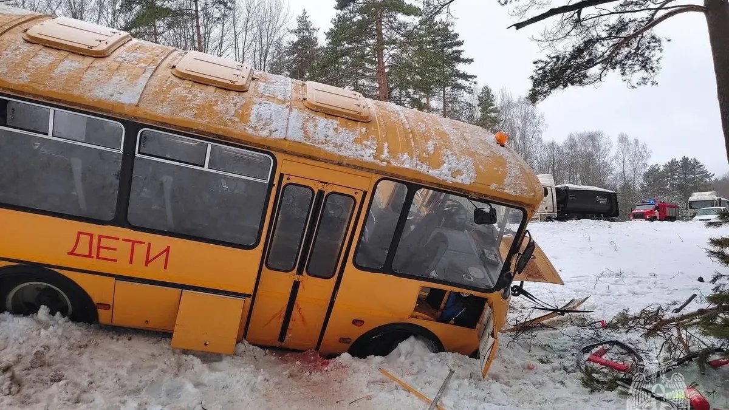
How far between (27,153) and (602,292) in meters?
9.10

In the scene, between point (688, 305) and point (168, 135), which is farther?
point (688, 305)

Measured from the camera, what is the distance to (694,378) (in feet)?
13.6

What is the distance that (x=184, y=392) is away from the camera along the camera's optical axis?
11.6 feet

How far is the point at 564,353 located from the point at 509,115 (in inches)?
1922

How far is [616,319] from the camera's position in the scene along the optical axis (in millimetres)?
6203

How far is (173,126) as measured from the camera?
365 centimetres

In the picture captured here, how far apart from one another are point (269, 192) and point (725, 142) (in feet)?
24.1

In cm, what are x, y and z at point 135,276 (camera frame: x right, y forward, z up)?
(-210, 387, -66)

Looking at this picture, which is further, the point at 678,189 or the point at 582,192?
the point at 678,189

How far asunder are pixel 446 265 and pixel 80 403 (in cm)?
343

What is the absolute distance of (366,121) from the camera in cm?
432

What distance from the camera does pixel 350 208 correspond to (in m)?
4.12

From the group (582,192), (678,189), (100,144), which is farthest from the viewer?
(678,189)

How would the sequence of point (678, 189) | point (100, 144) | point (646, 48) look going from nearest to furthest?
point (100, 144) → point (646, 48) → point (678, 189)

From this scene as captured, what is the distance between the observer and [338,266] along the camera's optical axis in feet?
13.8

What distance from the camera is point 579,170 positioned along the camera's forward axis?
6097 cm

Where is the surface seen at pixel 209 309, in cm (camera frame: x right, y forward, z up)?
(-145, 395, -98)

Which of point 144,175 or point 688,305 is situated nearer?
point 144,175

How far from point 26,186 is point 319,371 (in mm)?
3136

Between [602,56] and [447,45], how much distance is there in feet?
59.9

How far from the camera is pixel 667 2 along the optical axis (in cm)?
777

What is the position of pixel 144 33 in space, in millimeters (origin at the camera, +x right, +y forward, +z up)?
(-11038, 21141, 8587)
